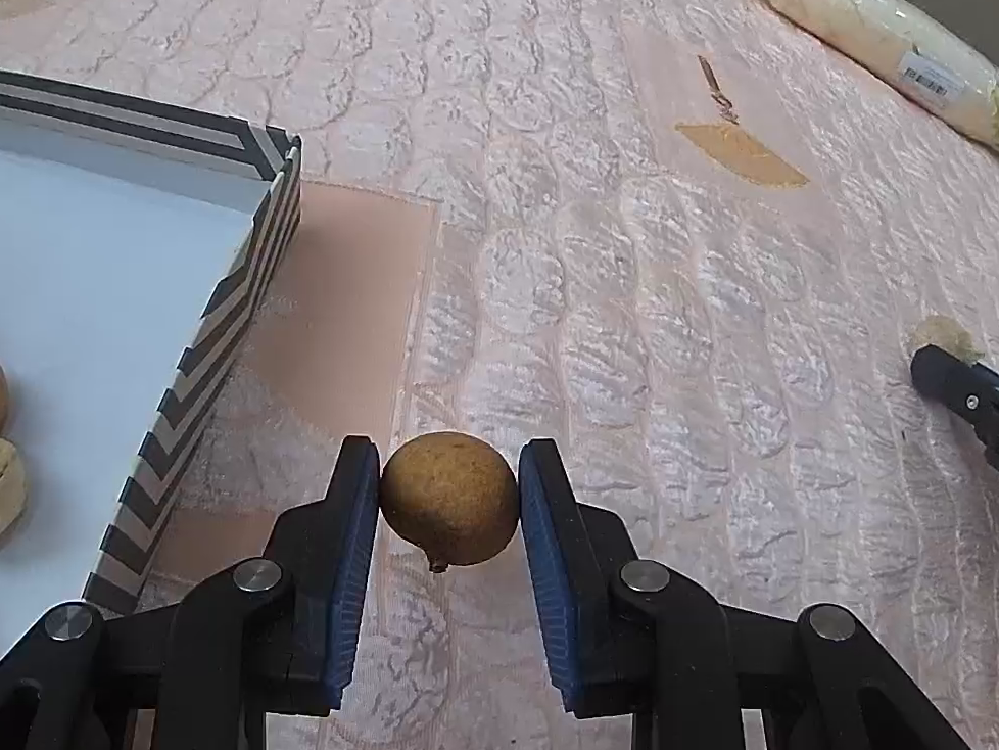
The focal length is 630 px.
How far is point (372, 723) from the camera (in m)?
0.120
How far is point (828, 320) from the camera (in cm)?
22.0
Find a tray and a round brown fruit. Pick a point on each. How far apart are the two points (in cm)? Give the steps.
Tray: pixel (87, 230), depth: about 17.4 cm
Round brown fruit: pixel (450, 498), depth: about 10.9 cm
Gap in the image plane: about 12.8 cm
Depth gap = 17.4 - 10.9 = 6.5 cm
Total distance = sqrt(gap in the image plane^2 + depth gap^2) = sqrt(12.8^2 + 6.5^2) = 14.4 cm
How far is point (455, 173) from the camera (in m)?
0.220
